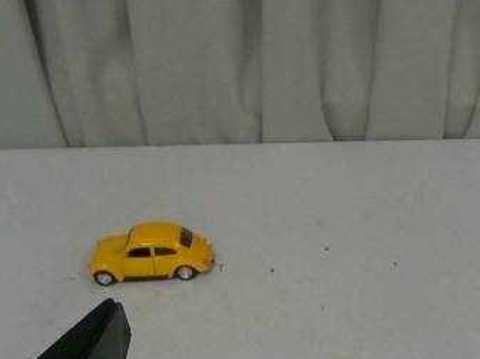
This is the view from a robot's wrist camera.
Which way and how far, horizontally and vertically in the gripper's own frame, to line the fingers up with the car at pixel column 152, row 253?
left 4.6 inches, down 8.4 inches
